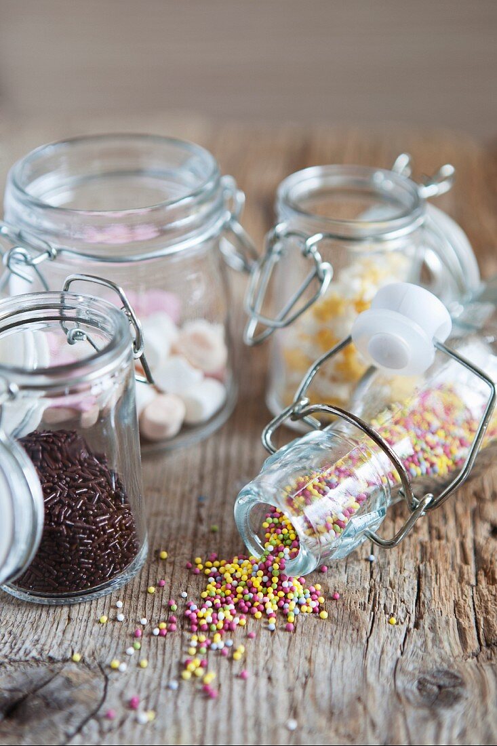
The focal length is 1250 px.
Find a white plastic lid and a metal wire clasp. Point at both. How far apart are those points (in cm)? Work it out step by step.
White plastic lid: pixel (401, 329), depth ≈ 32.6 cm
Metal wire clasp: pixel (380, 441), depth ≈ 31.6 cm
Difference in the image plane ≈ 3.0 cm
Depth difference = 32.6 - 31.6 = 1.0 cm
Total distance = √(difference in the image plane² + depth difference²) = √(3.0² + 1.0²) = 3.2 cm
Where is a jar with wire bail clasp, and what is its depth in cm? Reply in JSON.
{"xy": [348, 266], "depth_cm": 36.7}
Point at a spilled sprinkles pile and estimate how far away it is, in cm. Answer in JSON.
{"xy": [247, 597], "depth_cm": 31.7}
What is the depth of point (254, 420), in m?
0.390
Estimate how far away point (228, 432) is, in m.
0.384
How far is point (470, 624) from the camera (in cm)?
31.3
